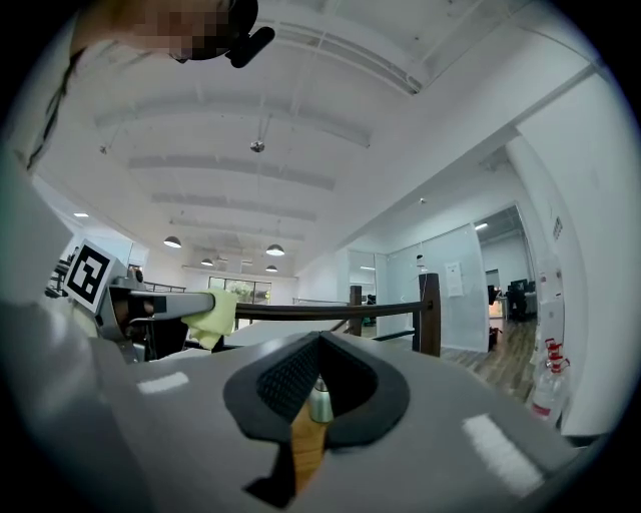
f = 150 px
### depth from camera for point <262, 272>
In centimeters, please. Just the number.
654.2

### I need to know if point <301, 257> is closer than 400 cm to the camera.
No

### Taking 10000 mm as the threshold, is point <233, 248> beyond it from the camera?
No

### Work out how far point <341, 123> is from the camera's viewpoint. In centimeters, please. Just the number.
207.9

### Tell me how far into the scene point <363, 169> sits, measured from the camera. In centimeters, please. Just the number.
247.1

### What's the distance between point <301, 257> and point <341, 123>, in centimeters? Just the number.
477.6

